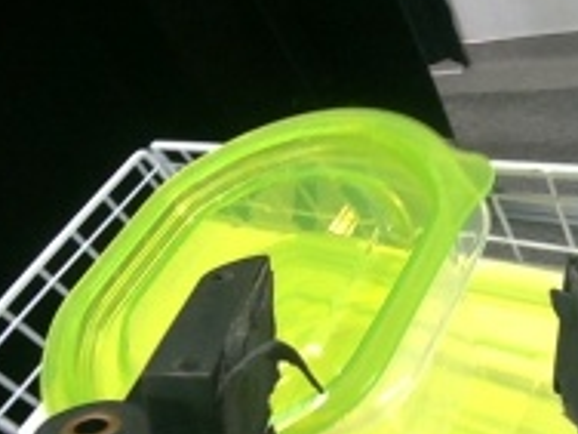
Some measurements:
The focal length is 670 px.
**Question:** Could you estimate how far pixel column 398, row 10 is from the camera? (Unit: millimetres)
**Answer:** 1246 mm from the camera.

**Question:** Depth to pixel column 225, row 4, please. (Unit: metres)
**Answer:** I'd estimate 1.373 m.

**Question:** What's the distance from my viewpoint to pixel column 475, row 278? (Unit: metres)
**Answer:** That's 0.195 m.

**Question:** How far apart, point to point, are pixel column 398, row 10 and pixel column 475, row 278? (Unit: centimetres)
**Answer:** Roughly 113.3 cm in a straight line.

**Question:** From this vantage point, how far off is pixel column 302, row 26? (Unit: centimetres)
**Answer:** Maybe 139.8 cm.

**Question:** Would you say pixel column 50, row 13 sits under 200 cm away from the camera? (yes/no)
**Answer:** Yes.

